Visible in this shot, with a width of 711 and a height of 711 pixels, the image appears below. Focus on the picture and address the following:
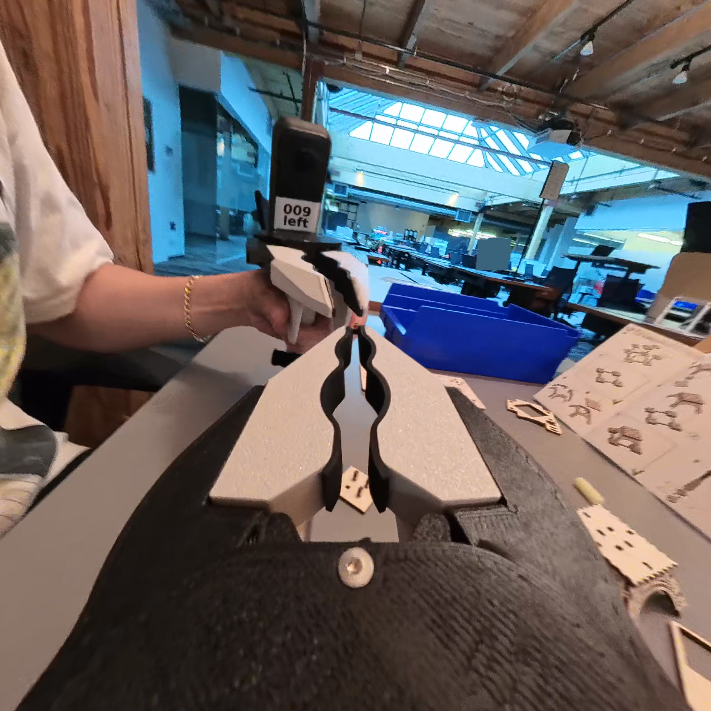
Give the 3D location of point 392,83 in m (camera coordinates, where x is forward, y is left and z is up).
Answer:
(4.189, -0.532, 3.749)

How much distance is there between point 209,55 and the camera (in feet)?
12.911

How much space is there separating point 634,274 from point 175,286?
619.5 cm

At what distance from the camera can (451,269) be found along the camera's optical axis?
13.536ft

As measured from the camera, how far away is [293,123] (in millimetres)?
223

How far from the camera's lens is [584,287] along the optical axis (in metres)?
4.912

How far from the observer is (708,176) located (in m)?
4.784

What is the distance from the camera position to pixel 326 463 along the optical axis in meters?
0.071

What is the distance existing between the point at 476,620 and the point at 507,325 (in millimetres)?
484

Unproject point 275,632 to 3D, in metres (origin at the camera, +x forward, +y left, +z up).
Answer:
(0.043, 0.011, -0.039)

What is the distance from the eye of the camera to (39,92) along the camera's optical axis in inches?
22.05

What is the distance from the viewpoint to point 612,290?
12.711 ft

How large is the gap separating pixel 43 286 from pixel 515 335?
0.580 meters

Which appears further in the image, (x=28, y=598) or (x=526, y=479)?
(x=28, y=598)

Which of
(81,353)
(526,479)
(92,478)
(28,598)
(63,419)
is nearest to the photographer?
(526,479)

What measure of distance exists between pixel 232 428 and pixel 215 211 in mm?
5854

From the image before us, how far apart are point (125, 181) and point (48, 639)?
0.846 meters

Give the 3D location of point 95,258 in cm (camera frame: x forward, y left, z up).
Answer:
(32.8, 27.8, 10.4)

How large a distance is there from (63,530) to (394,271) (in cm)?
181.8

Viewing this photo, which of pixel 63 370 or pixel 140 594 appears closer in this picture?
pixel 140 594

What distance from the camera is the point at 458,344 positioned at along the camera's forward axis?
48.1cm

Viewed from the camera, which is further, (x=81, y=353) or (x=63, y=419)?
(x=63, y=419)

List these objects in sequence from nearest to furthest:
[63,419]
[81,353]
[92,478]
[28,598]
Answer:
[28,598] < [92,478] < [81,353] < [63,419]
